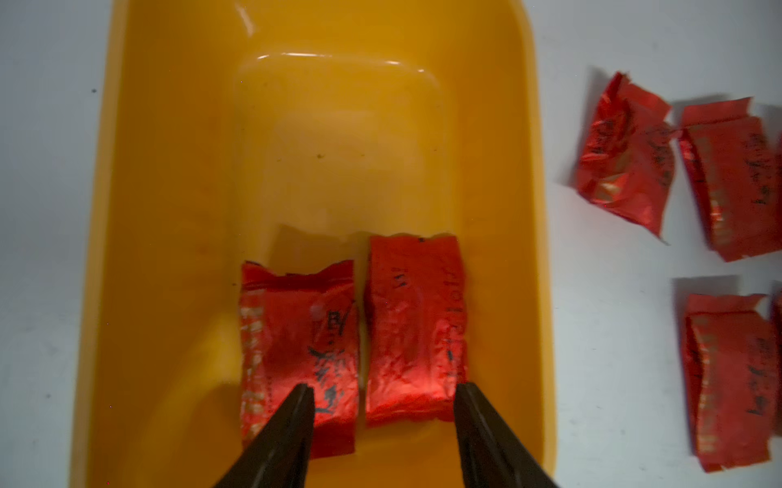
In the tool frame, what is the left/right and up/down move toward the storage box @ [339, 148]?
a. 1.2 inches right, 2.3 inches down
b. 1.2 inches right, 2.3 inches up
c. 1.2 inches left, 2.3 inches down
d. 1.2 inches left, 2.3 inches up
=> d
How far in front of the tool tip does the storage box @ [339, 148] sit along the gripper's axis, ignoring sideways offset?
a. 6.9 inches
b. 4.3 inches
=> b
